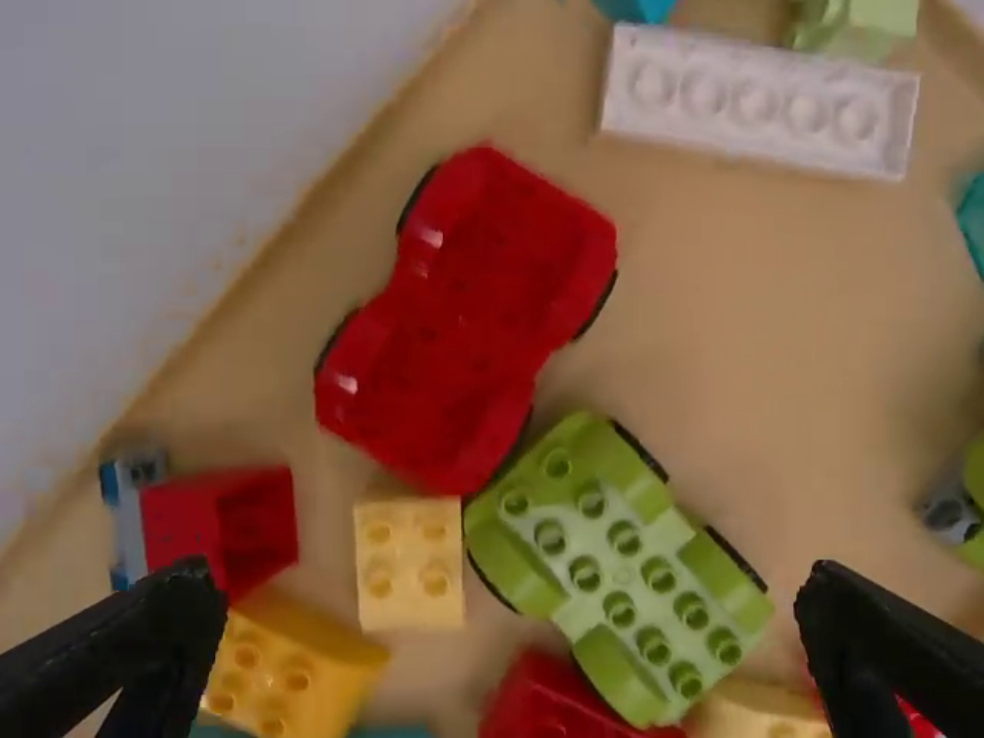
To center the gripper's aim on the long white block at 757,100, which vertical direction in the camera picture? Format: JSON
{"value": "up"}
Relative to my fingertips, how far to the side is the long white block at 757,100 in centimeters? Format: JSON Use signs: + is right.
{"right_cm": 7.6}
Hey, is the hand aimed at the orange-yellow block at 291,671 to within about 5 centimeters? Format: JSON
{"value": false}
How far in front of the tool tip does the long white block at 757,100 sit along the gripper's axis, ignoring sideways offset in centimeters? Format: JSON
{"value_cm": 13.0}
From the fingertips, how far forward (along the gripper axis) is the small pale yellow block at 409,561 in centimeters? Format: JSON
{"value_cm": 7.1}
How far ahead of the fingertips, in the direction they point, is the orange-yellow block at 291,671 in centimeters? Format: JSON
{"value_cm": 5.5}
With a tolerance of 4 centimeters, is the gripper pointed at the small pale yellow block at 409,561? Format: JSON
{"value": false}
